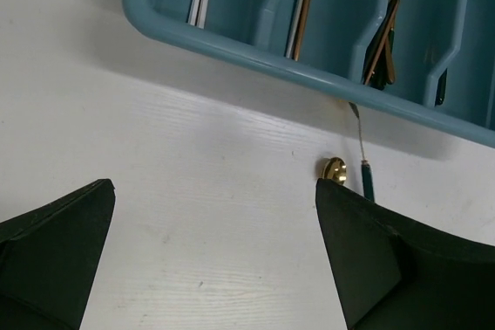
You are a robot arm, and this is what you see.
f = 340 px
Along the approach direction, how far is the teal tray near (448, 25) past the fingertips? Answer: 293 mm
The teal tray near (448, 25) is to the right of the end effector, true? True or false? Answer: True
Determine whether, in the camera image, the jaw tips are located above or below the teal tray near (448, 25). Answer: Below
